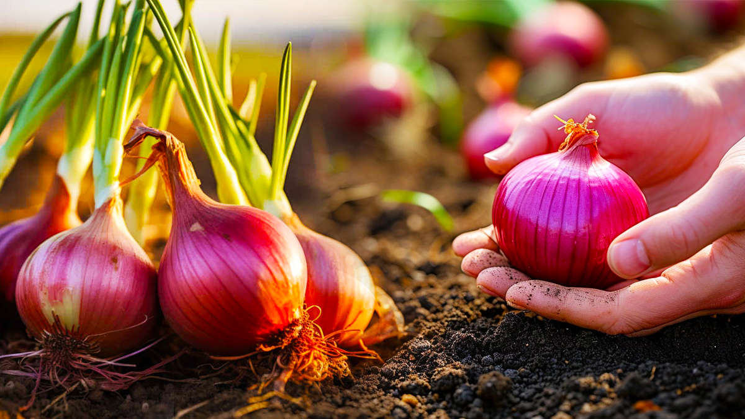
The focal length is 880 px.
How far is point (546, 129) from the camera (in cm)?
47.5
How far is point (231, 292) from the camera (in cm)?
36.8
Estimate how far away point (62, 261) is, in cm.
38.2
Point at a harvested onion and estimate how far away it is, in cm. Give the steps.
Location: (234, 277)
Edge pixels: (134, 136), (310, 379)
Span in pixels = sqrt((310 - 134)**2 + (379 - 136)**2) = 300 px
True span ~ 13.0 cm
Depth = focal length * true span / span in pixels = 880 * 13.0 / 300 = 38.1 cm
